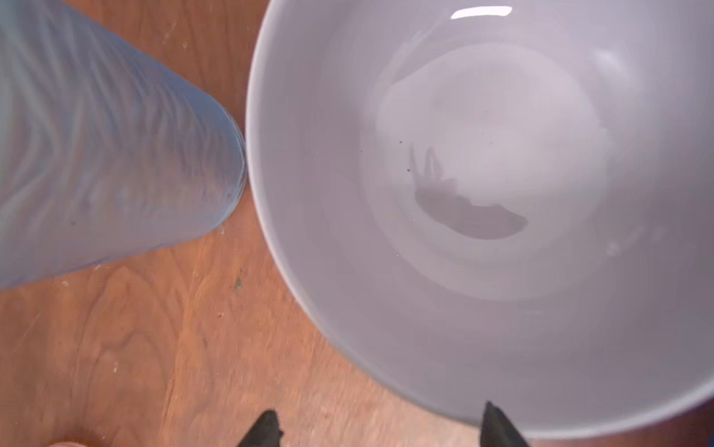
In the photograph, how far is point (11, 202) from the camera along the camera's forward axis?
0.077 meters

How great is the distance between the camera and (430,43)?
14.6cm

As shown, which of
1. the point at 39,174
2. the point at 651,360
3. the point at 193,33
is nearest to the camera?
the point at 39,174

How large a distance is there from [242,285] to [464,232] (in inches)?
4.15

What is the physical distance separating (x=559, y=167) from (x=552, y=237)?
0.027 meters

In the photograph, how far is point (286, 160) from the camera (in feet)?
0.393

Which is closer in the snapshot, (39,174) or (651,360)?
(39,174)

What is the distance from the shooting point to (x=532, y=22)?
0.137 m

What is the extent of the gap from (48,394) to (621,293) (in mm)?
266

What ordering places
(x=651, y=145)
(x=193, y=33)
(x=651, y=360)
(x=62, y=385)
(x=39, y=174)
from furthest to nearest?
(x=62, y=385) > (x=193, y=33) > (x=651, y=145) > (x=651, y=360) > (x=39, y=174)

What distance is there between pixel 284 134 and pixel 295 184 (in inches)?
0.60

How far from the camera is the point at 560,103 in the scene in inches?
5.72

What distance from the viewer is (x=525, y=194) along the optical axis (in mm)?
154

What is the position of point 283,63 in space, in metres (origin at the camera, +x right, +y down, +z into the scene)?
(-0.022, -0.045, 0.113)

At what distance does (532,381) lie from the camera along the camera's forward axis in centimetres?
11.5

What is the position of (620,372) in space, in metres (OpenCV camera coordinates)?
(0.078, 0.041, 0.106)

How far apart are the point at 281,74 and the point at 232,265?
0.099m

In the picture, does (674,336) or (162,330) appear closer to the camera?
(674,336)

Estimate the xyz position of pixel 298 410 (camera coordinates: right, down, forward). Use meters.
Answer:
(-0.027, 0.082, 0.181)

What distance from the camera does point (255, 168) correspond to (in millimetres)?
109

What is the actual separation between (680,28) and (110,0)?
238 millimetres

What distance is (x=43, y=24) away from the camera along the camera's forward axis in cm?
8.3

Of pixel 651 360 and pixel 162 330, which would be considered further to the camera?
pixel 162 330
